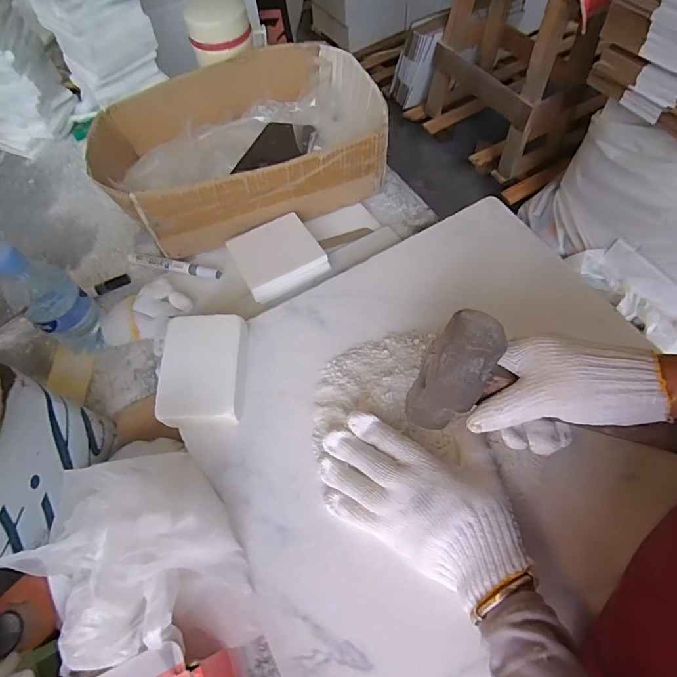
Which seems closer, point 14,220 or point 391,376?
point 391,376

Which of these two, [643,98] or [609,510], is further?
[643,98]

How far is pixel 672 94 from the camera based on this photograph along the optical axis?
3.026 feet

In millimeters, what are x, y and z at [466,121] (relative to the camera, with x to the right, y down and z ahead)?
(500, -848, 1671)

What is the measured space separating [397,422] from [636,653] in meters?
0.23

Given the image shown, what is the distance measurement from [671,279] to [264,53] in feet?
3.90

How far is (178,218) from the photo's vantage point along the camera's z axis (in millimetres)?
521

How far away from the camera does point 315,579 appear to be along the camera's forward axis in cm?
36.4

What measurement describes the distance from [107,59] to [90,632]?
2.155 feet

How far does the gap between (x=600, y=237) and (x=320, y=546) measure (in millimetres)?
1325

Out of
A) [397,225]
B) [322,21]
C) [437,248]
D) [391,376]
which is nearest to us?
[391,376]

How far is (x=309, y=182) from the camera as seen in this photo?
0.54 meters

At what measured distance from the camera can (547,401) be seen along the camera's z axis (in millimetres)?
292

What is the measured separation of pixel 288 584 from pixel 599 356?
0.993ft

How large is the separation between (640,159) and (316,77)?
88.9 cm

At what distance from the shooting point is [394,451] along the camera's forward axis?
0.37 metres

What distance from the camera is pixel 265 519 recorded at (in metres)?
0.39

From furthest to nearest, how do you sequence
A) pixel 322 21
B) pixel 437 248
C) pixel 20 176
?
pixel 322 21 → pixel 20 176 → pixel 437 248

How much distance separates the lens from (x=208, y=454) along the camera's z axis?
0.41m

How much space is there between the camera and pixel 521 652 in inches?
10.81

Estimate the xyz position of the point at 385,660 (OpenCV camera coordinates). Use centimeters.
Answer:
(3.7, 25.2, 33.6)

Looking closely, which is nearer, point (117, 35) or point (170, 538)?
point (170, 538)

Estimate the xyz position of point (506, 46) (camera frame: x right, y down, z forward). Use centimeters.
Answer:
(64.2, -111.2, 163.4)
